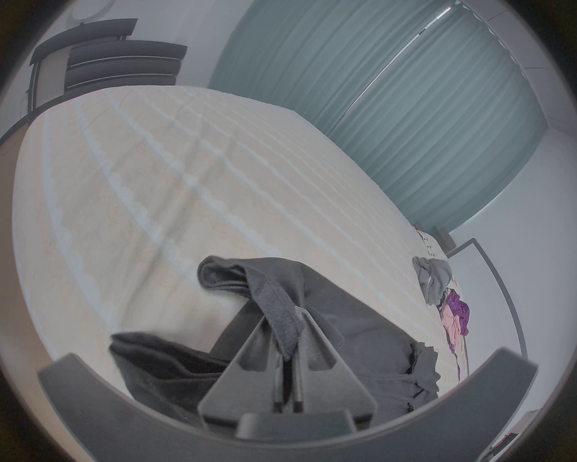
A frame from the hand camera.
Are the camera and the spot at pixel (351, 198) separated by more than 100 centimeters? Answer yes or no. No
Are the camera and the spot at pixel (176, 306) separated by more than 6 centimeters? Answer yes or no. Yes
Are the camera and the spot at pixel (361, 110) separated by more than 72 centimeters? Answer yes or no. Yes
Are the camera and the spot at pixel (337, 124) separated by more than 80 centimeters? Answer yes or no. Yes
Are the camera and the spot at pixel (238, 91) separated by more than 60 centimeters? Answer yes or no. Yes
Are the camera and the spot at pixel (390, 343) separated by more than 38 centimeters? Answer yes or no. No
